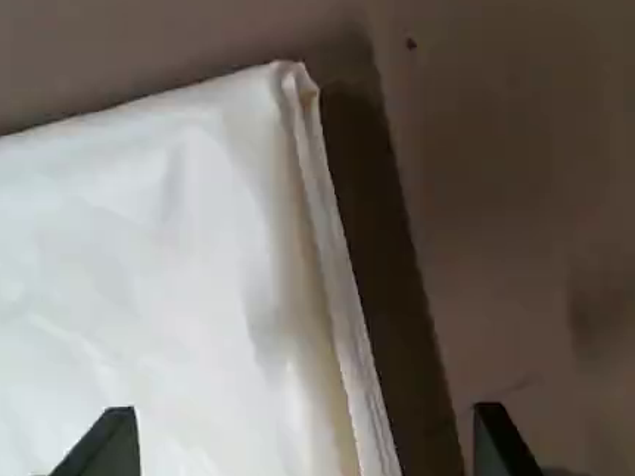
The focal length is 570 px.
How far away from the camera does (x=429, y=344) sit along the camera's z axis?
17.8 centimetres

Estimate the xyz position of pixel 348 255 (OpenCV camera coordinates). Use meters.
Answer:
(0.010, 0.005, 0.176)

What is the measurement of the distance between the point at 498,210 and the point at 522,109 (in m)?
0.028

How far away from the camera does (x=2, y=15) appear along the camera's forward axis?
0.201m

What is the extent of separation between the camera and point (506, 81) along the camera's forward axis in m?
0.147

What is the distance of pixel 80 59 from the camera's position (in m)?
0.194

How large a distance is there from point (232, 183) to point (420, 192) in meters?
0.057

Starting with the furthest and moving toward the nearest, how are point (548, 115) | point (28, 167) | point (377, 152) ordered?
point (28, 167) > point (377, 152) > point (548, 115)

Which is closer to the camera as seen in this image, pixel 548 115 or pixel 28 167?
pixel 548 115

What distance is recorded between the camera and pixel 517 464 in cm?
10.9

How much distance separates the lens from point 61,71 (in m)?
0.199

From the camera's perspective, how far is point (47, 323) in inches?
9.13

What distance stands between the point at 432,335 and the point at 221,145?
0.284ft

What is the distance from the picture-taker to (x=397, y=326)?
181 millimetres

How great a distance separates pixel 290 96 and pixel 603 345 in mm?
113

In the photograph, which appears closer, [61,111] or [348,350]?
[348,350]

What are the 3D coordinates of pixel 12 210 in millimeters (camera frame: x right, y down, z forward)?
(-116, -11, 220)

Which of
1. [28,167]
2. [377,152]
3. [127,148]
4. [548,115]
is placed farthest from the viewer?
[28,167]

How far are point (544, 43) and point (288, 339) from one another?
0.114 m

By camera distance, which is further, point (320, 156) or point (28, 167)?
point (28, 167)

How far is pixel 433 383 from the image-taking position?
18.2 cm

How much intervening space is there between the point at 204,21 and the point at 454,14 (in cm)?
7.6

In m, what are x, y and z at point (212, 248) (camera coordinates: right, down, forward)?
(-0.034, 0.003, 0.187)
